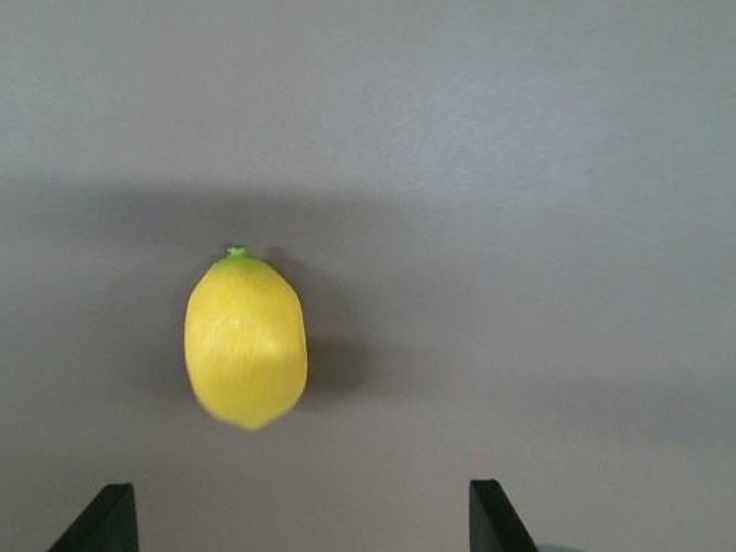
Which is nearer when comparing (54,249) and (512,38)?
(512,38)

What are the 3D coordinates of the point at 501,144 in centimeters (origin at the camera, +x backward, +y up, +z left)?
(-29.3, 6.7, -6.7)

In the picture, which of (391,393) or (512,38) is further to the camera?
(391,393)

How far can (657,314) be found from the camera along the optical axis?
306 mm

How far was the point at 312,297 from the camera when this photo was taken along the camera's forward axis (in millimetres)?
309

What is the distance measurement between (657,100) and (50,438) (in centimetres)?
38.4

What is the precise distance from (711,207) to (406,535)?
24.5 centimetres

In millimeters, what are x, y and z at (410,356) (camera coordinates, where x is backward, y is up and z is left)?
(-314, -44, -23)

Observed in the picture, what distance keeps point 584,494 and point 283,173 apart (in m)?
0.25

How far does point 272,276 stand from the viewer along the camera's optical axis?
0.952 feet

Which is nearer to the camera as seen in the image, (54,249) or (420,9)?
(420,9)

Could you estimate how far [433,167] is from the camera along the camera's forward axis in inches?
11.63

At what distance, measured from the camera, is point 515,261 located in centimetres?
30.3

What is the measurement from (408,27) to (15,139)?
8.58 inches

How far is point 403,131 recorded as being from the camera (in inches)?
11.52

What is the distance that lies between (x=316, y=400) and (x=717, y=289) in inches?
8.75

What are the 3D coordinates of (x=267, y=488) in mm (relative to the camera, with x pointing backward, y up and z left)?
(-330, -126, 60)

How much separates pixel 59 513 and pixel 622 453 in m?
0.34

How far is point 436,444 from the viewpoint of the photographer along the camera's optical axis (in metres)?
0.32

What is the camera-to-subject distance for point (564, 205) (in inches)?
11.71

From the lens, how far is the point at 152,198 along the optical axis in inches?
11.87
